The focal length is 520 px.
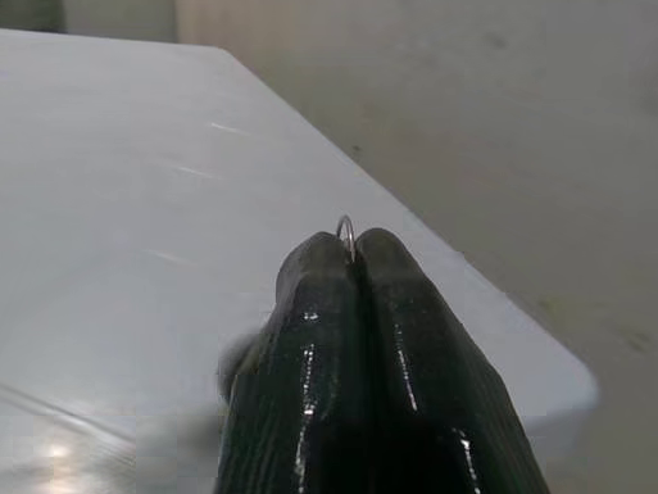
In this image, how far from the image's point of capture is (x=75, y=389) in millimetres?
190

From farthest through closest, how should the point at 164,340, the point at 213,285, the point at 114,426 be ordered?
the point at 213,285, the point at 164,340, the point at 114,426

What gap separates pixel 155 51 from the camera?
76.9cm

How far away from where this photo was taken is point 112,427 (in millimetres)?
179

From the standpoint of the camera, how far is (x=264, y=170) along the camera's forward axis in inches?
15.94

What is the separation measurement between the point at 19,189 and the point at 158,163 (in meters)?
0.10

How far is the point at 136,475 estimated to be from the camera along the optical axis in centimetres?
16.6

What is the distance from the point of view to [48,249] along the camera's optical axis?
0.26 metres

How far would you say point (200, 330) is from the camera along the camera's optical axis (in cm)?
22.9

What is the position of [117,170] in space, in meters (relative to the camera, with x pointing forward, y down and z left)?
(0.363, -0.055, 0.153)

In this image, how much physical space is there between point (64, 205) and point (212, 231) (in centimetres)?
9.3

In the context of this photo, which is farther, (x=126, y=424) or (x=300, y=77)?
(x=300, y=77)

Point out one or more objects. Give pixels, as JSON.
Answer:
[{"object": "thin metal ring", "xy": [346, 231]}]

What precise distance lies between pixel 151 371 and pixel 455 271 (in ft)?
0.59

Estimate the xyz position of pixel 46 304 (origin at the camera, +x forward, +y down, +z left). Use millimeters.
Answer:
(227, 26, 127)

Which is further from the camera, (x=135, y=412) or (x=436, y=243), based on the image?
(x=436, y=243)

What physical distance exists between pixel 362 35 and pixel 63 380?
711 millimetres

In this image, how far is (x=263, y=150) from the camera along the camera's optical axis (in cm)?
44.1
